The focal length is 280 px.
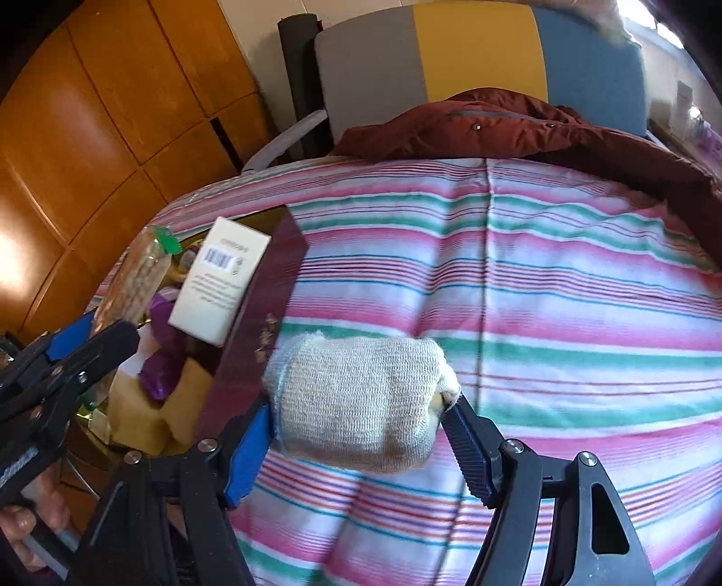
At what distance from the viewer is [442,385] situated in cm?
9.4

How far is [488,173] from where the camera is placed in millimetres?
282

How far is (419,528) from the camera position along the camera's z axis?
0.119m

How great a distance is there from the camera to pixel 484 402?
15.2 centimetres

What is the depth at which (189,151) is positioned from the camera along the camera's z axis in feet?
2.672

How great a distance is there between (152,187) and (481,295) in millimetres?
1095

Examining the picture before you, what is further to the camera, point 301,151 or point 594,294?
point 301,151

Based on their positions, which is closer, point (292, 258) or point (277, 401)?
point (277, 401)

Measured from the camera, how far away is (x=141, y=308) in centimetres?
10.7

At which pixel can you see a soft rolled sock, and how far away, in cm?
(361, 401), 9.1 cm

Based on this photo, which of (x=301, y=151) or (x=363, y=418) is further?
(x=301, y=151)

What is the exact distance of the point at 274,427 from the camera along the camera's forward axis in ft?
0.316

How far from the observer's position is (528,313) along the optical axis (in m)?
0.177

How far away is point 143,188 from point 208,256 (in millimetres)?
918

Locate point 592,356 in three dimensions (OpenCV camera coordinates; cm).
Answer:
(16.6, 2.9, 14.5)

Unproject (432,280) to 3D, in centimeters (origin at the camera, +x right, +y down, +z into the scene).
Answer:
(6.2, -3.0, 23.0)

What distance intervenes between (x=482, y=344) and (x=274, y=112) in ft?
5.025

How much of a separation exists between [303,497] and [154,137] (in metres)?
1.173
